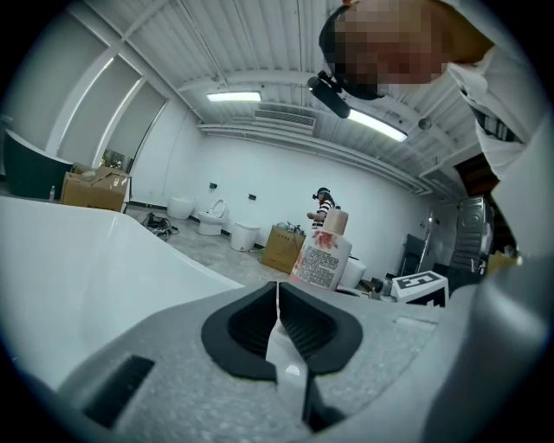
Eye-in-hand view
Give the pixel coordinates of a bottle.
(322, 257)

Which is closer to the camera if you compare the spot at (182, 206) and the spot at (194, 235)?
I'd say the spot at (194, 235).

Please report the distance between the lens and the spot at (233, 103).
Approximately 2.4 meters.

